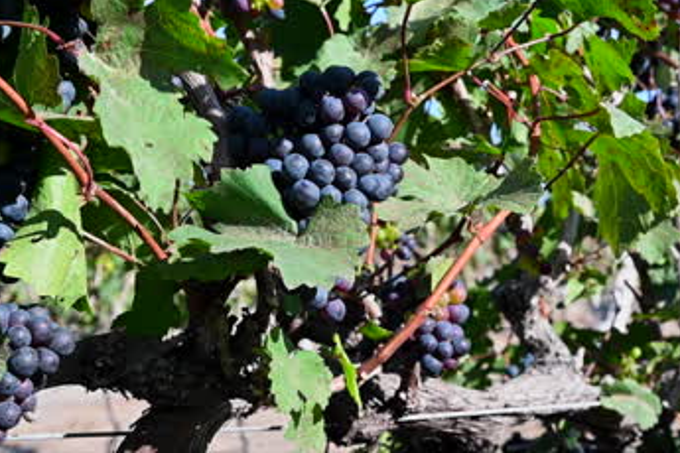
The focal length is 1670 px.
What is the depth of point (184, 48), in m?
0.929
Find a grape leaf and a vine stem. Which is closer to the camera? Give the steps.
Grape leaf: at (276, 229), depth ≈ 96.6 cm
Vine stem: at (434, 296), depth ≈ 115.6 cm
Depths: 96.6 < 115.6
Closer to the camera: grape leaf
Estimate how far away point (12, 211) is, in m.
0.968
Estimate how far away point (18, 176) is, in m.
0.969
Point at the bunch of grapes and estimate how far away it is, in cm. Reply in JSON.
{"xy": [322, 140], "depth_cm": 100.6}
